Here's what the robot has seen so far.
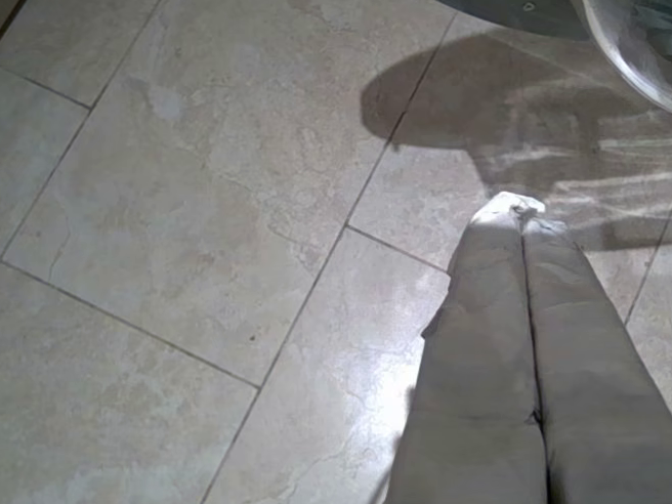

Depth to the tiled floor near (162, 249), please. 84.9 centimeters.
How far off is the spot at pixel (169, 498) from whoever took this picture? 78.2 centimeters.
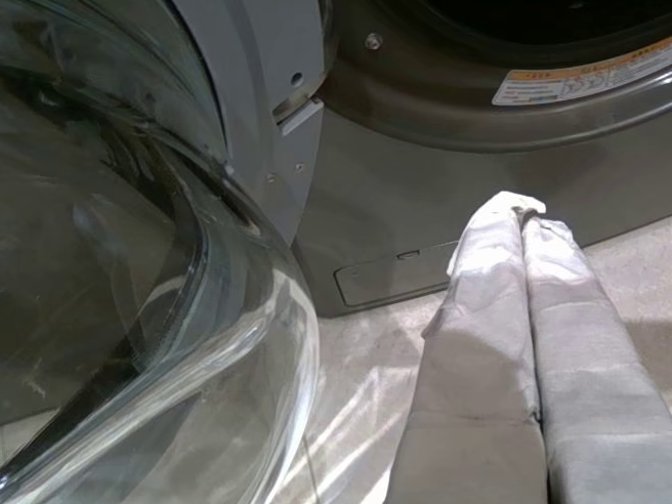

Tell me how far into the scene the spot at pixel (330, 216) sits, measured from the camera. 64.0 centimeters.
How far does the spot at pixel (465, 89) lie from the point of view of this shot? 56.0 centimeters.
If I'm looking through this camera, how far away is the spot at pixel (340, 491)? 78.4 centimeters.
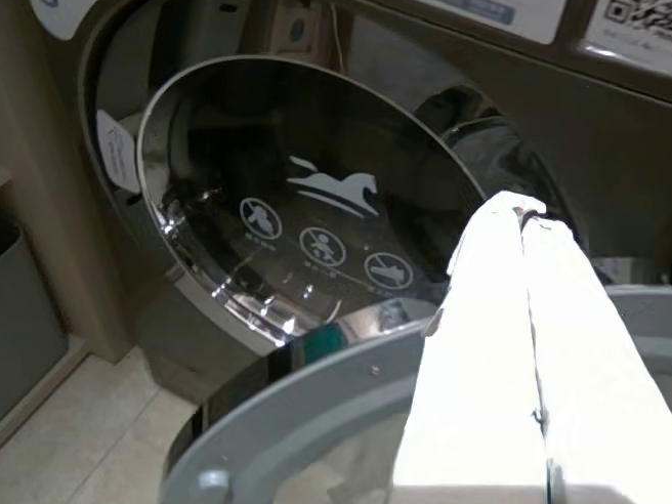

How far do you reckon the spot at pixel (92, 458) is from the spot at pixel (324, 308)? 64.4 centimeters.
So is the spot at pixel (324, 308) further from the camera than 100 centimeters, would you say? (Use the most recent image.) No.
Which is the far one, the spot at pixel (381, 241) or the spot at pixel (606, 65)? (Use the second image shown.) The spot at pixel (381, 241).
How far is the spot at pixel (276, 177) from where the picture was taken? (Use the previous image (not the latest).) 42.4 centimeters.
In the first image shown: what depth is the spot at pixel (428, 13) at 86.0 centimeters.
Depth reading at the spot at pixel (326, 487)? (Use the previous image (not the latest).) 78.8 centimeters.
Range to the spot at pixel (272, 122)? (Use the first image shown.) 86.3 centimeters.
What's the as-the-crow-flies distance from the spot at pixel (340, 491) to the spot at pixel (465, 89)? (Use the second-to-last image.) 48.4 centimeters.
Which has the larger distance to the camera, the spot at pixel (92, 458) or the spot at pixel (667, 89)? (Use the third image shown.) The spot at pixel (92, 458).
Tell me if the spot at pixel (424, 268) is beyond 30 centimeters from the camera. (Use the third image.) Yes.
